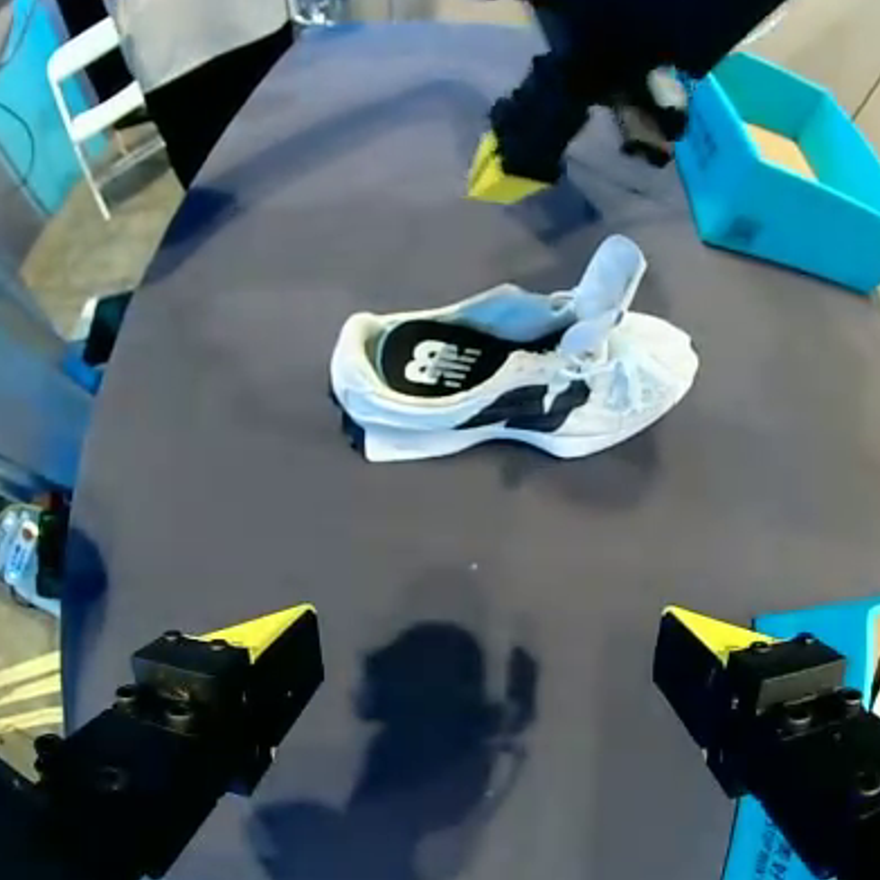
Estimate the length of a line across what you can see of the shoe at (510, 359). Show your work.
Real span ≈ 12.3 cm
Edges: (489, 290), (536, 445)
Span in the image = √((536 − 489)² + (445 − 290)²) = 162 px
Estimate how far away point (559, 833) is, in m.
0.283
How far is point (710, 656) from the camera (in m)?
0.079
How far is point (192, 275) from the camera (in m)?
0.415
